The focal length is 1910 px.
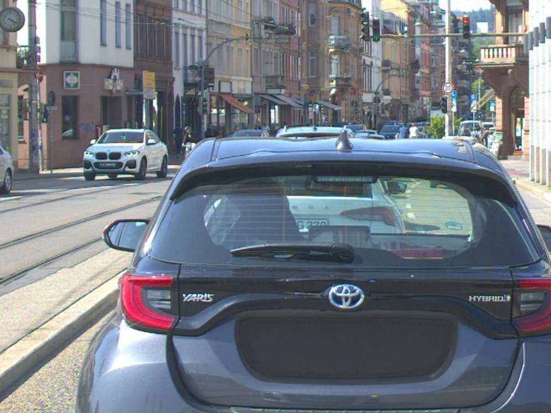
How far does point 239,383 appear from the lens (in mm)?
5946

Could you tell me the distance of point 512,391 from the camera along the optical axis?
19.5 ft

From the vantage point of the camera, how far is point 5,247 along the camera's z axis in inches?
948

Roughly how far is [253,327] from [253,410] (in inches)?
10.1

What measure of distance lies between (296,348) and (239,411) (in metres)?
0.26

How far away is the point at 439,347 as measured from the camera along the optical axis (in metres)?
5.91

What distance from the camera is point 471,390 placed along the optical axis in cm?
597

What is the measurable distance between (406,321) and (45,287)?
464 inches

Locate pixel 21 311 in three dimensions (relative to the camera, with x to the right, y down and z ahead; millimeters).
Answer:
(-1981, 814, 14972)

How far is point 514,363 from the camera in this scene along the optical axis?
5966 mm

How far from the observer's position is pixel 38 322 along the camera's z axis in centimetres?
1410

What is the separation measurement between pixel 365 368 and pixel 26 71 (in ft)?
226

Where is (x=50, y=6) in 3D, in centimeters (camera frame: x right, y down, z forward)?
(-923, -816, 7850)

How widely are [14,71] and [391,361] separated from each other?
67383 millimetres

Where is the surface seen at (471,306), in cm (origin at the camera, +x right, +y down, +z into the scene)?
(61, 31, 595)

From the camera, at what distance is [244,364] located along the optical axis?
5.92m

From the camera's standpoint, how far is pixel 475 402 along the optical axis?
5.93 metres
